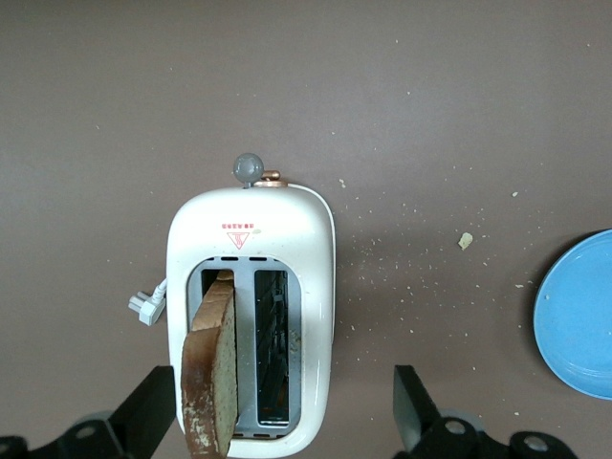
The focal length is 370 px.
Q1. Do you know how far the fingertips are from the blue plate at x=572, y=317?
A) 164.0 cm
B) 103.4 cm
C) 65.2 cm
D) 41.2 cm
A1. D

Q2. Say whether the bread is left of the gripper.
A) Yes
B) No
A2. A

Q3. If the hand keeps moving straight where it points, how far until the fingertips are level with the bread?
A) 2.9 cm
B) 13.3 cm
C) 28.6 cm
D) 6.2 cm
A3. D

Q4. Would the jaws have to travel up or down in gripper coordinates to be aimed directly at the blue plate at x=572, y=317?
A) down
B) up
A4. A

